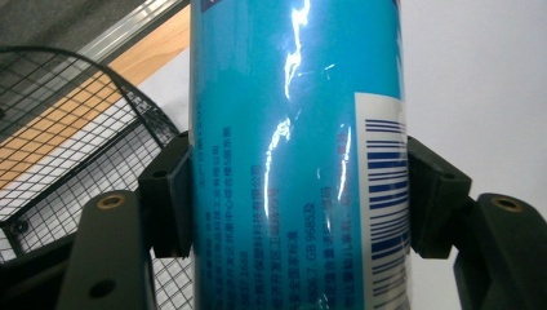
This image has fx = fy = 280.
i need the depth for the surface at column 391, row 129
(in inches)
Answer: 2.8
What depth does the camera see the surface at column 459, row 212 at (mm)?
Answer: 77
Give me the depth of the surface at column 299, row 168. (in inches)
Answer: 2.5
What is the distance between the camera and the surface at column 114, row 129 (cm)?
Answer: 30.4
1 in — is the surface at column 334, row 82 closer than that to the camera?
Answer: no
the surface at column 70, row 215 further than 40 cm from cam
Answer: no
